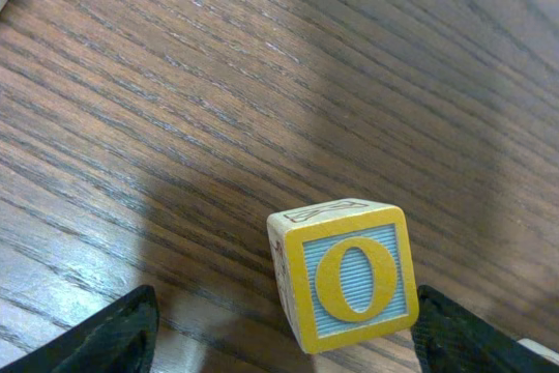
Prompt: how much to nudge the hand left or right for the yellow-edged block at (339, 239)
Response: Right by 1.4 centimeters.

